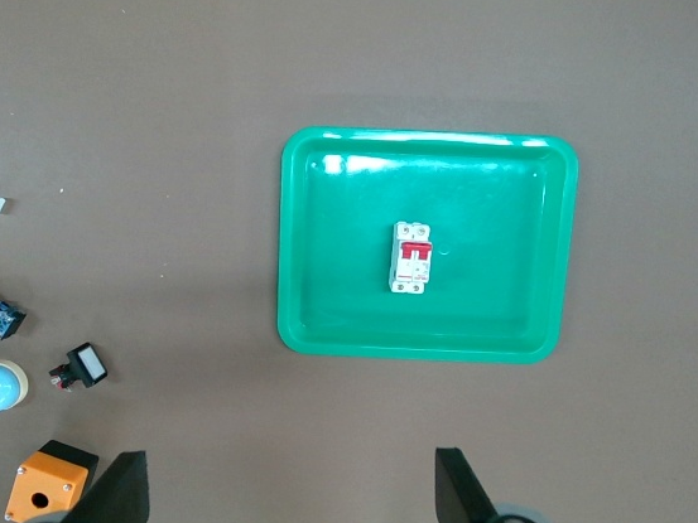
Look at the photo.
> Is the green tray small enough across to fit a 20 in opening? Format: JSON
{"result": true}
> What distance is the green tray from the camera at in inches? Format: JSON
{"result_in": 22.6}
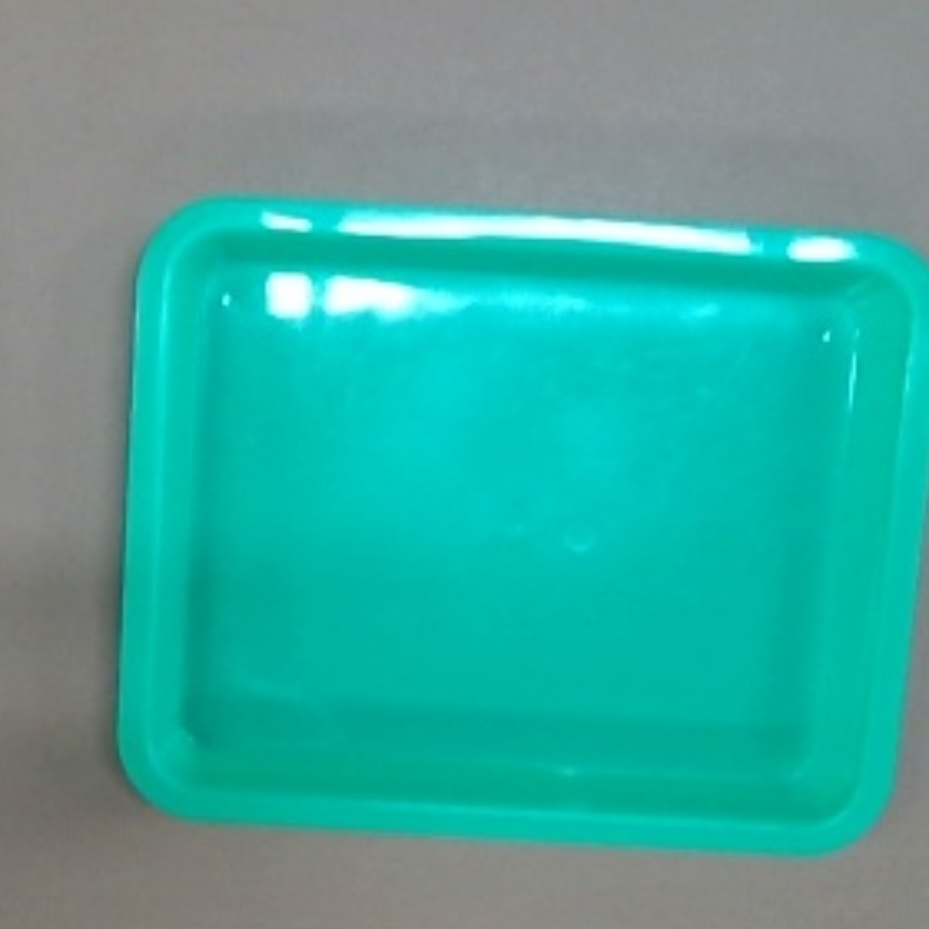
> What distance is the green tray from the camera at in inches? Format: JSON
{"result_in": 22.1}
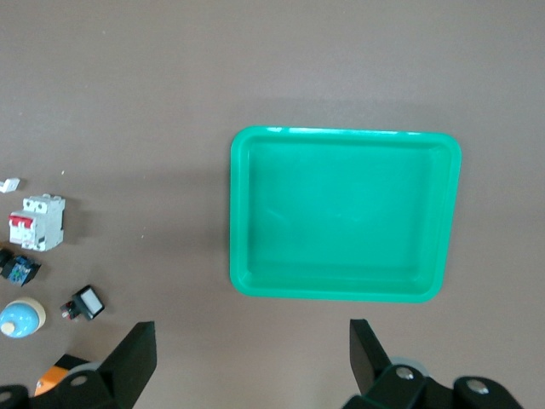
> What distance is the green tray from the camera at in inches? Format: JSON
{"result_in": 20.4}
